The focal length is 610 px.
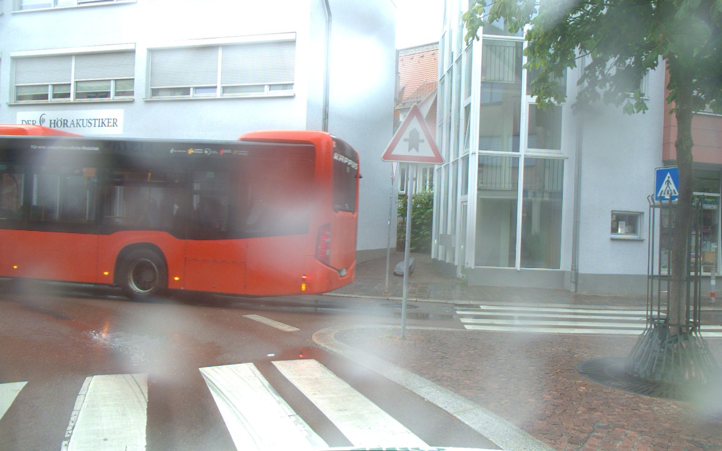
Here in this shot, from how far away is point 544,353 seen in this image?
24.0 ft

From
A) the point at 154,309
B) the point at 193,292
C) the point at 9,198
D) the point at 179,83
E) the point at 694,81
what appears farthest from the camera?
the point at 179,83

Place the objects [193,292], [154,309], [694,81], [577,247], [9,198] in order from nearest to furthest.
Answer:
[694,81], [154,309], [193,292], [9,198], [577,247]

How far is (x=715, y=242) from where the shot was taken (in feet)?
57.8

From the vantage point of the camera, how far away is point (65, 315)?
10.5m

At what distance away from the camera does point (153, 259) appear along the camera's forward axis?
10.9 metres

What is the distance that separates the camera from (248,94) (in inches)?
651

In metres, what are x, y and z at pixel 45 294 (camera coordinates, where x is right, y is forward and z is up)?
(-5.77, 10.91, -1.24)

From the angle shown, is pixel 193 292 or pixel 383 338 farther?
pixel 193 292

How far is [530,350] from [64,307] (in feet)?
26.8

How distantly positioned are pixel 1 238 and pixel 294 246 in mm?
5665

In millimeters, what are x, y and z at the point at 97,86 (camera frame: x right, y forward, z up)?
(-8065, 18152, 3867)

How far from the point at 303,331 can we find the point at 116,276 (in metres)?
4.27

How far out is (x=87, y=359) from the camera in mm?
10827

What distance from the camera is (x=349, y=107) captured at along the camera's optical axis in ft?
61.4

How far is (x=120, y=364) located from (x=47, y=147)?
4047 millimetres

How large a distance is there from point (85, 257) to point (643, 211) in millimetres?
13268

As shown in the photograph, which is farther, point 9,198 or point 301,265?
point 9,198

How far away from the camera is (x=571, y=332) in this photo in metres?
9.34

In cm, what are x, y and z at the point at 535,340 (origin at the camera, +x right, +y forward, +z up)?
(224, 807, -150)

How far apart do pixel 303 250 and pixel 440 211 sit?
11498 mm

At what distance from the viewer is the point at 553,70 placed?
24.5ft
